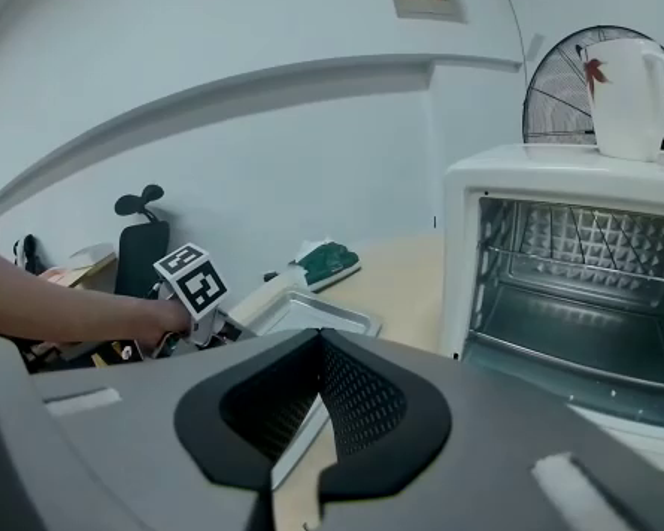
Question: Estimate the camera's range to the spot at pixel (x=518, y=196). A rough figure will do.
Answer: 5 in

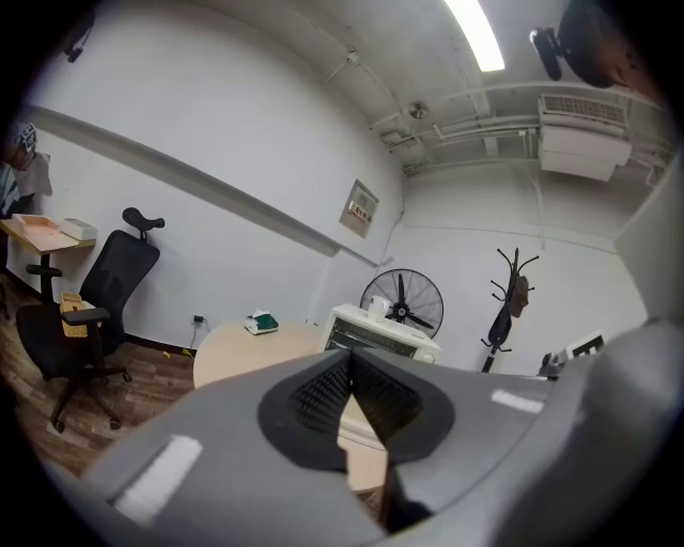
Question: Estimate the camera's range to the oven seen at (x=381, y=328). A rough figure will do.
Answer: 21 in

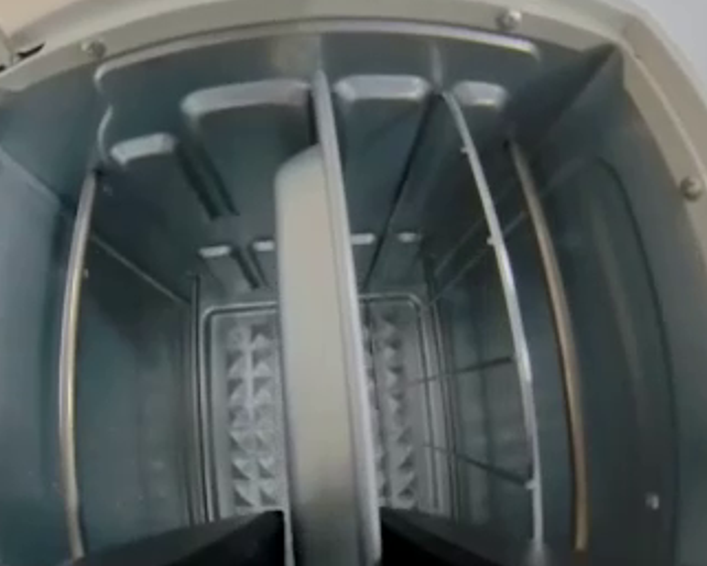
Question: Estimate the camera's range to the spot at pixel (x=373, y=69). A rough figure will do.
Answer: 4 in

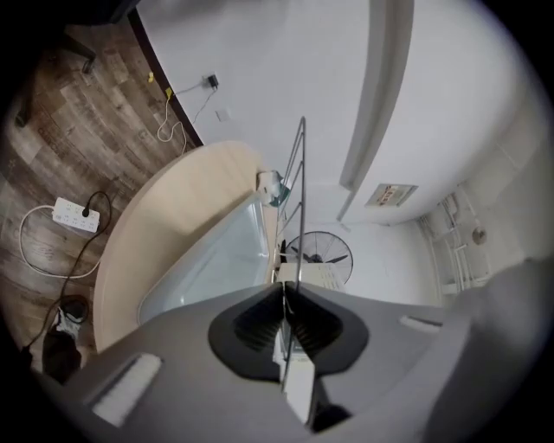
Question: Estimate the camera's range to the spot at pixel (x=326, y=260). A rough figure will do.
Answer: 51 in

